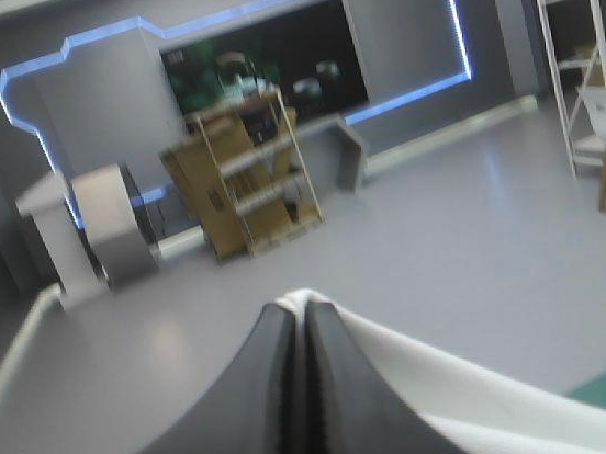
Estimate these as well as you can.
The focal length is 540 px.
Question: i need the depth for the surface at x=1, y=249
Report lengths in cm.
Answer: 510.3 centimeters.

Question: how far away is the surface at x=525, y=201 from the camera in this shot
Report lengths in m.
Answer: 3.503 meters or so.

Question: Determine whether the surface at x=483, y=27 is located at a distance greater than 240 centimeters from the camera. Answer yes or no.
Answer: yes

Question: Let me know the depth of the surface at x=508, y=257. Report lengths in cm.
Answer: Somewhere near 289.1 centimeters.

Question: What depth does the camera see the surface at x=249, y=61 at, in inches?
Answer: The surface at x=249, y=61 sits about 183.0 inches away.

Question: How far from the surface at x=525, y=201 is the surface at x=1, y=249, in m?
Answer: About 4.538 meters.

